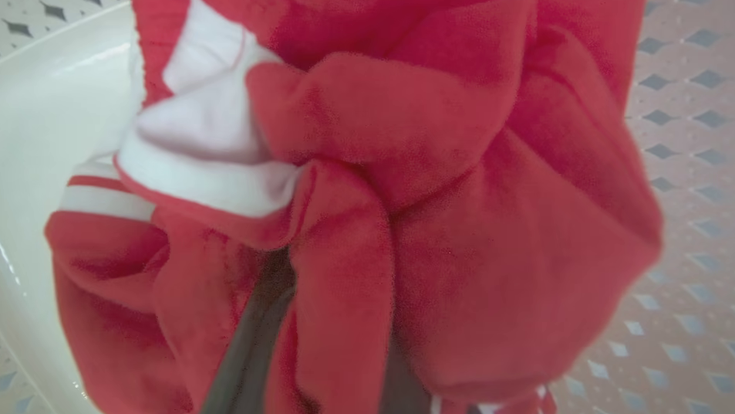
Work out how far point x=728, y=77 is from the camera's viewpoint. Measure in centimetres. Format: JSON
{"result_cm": 12.4}
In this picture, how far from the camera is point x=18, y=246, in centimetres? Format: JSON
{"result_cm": 13.7}
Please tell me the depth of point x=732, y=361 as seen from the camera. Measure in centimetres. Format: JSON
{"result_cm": 14.2}
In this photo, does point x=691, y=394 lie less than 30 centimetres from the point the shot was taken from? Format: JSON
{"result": true}
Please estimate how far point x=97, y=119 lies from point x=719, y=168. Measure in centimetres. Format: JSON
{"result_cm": 22.6}
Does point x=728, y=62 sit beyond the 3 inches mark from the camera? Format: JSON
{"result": true}
